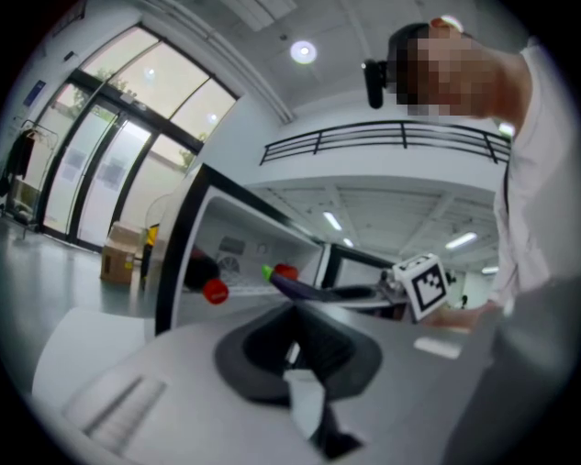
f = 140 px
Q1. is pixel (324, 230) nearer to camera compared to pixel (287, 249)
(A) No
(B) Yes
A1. A

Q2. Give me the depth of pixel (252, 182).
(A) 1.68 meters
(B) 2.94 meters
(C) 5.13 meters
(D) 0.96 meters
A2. B

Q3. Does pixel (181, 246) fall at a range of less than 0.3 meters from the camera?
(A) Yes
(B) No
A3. A

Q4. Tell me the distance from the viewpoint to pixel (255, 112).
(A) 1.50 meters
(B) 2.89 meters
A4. B

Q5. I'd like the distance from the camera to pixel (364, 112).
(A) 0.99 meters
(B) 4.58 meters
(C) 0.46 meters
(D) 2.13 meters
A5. D

